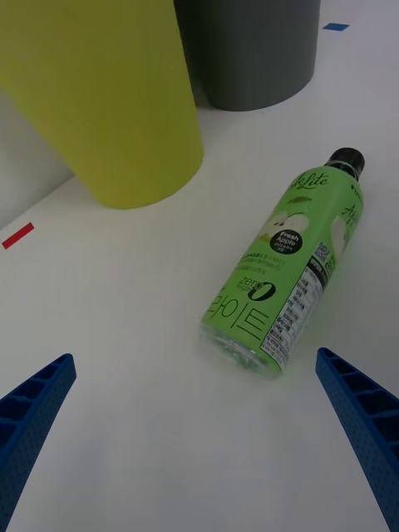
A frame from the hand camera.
### What width must the gripper clear to close on the bottle? Use cm. Number only.
6.0

### So how far away from us is the bottle in this picture? Use cm. Number only.
21.2

